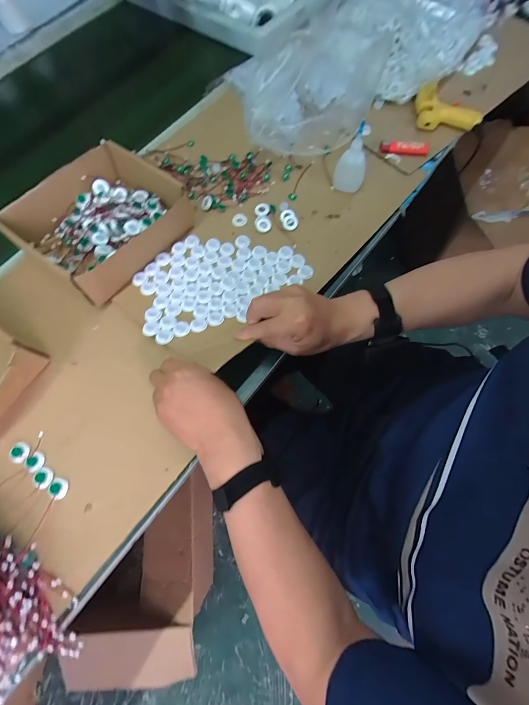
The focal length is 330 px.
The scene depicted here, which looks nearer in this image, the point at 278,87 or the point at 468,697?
the point at 468,697

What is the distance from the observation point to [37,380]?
449 millimetres

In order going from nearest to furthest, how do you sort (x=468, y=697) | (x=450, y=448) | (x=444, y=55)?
1. (x=468, y=697)
2. (x=450, y=448)
3. (x=444, y=55)

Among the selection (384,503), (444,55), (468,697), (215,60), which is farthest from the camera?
(215,60)

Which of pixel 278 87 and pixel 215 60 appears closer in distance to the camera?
pixel 278 87

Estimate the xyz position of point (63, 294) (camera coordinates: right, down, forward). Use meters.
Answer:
(-0.290, -0.084, 0.472)

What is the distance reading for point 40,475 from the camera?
40.8cm

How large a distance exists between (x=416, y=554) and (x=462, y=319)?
0.945 feet

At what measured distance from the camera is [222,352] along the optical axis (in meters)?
0.413

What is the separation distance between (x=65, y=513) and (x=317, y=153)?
2.107 feet

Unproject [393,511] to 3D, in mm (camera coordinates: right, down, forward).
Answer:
(141, 174, 357)

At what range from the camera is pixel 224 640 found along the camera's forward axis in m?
0.946

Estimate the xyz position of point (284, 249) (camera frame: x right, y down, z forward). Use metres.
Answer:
(0.031, -0.156, 0.494)

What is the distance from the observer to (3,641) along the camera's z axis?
1.040 ft

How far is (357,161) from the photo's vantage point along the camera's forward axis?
19.88 inches

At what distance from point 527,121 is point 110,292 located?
1.504m

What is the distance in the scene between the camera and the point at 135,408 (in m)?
0.429

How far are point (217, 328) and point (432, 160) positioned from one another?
48.1 centimetres

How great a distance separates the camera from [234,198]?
545 mm

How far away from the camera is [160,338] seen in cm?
43.0

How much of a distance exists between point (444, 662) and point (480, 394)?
218 millimetres

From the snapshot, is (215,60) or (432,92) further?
(215,60)

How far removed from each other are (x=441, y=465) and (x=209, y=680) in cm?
105.0
